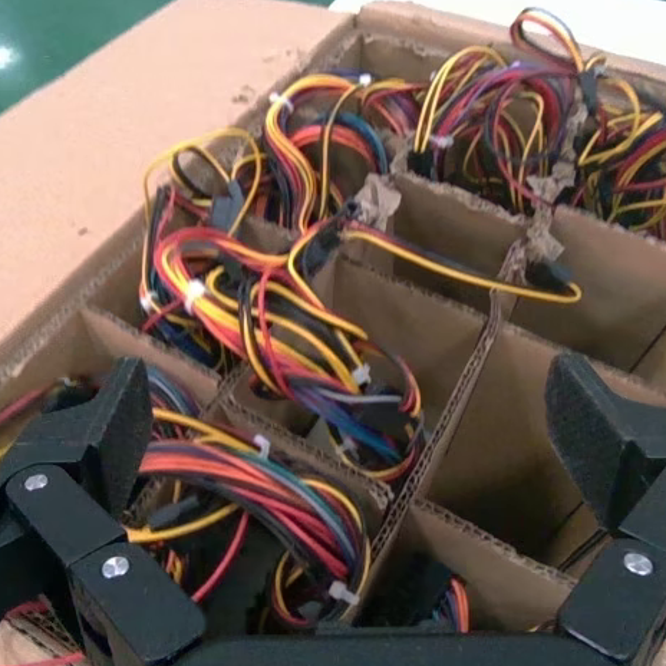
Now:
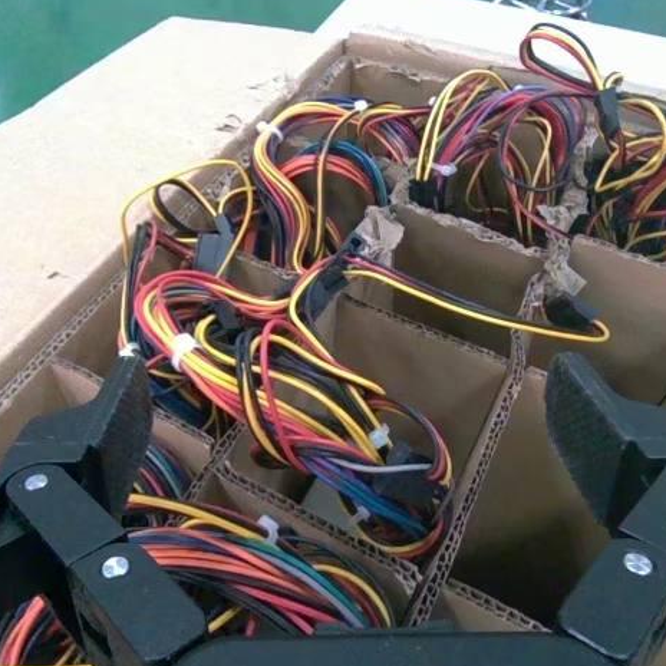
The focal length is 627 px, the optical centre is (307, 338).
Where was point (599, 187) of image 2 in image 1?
[582, 160]
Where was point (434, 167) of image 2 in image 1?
[431, 139]
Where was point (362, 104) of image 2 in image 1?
[366, 78]
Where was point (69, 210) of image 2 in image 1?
[97, 173]
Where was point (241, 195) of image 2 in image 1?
[252, 163]
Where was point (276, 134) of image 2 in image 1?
[286, 105]
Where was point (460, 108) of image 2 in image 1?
[458, 83]
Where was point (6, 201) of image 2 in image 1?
[41, 164]
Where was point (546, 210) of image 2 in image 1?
[534, 181]
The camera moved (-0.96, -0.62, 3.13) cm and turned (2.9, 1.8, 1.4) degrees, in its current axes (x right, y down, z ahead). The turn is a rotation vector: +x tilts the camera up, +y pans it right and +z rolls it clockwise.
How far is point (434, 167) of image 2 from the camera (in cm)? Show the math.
Match in image 1: (431, 139)
Lens distortion: small
With the camera's turn undone = (431, 139) rotated by (-2.9, -1.8, -1.4) degrees = (405, 172)
Shift in x = 405 - 434 = -29 px
Pixels from centre = 405 - 307 = 98 px
Depth = (focal length * move right - pixels from centre * move ahead) / shift = (627 * (-0.96) - 98 * 3.13) / (-29) = (-601.92 - 306.74) / (-29) = -908.66 / (-29) = 31.3 cm
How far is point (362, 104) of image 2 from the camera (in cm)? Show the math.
Match in image 1: (366, 78)
Lens distortion: small
With the camera's turn undone = (366, 78) rotated by (-2.9, -1.8, -1.4) degrees = (339, 114)
Shift in x = 339 - 362 = -23 px
Pixels from centre = 339 - 307 = 32 px
Depth = (focal length * move right - pixels from centre * move ahead) / shift = (627 * (-0.96) - 32 * 3.13) / (-23) = (-601.92 - 100.16) / (-23) = -702.08 / (-23) = 30.5 cm
